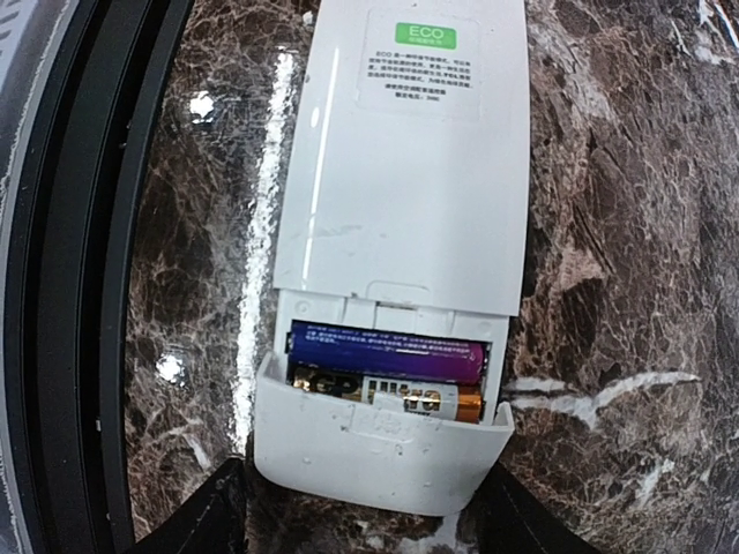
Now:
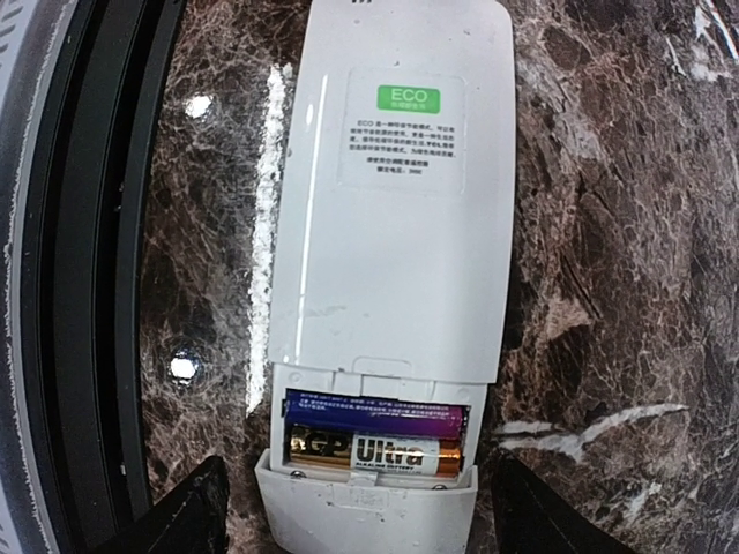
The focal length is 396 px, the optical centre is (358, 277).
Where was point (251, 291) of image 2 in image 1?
[254, 222]
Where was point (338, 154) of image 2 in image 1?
[357, 80]
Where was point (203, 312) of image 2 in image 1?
[202, 243]
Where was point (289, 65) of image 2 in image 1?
[309, 12]
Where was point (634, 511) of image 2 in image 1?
[647, 491]
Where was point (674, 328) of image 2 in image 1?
[686, 292]
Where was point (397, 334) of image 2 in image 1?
[410, 256]
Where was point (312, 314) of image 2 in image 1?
[324, 234]
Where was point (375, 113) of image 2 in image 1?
[393, 46]
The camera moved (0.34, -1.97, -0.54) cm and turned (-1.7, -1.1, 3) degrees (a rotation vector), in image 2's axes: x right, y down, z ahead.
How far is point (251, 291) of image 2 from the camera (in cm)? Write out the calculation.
Same point in image 1: (254, 222)
Lens distortion: small
Corrected for the turn = (254, 222) rotated by (1.7, 1.1, -3) degrees = (259, 216)
Parallax in y = 216 − 291 = -75 px
Pixels from centre = 216 − 277 = -61 px
Depth = (focal length × move down − pixels from centre × move ahead) / parallax = (396 × (-1.97) − (-61) × (-0.54)) / (-75) = (-780.12 − 32.94) / (-75) = -813.06 / (-75) = 10.8 cm
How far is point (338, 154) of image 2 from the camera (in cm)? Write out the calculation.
Same point in image 1: (357, 80)
Lens distortion: too large to triangulate
Estimated depth ≈ 8.7 cm
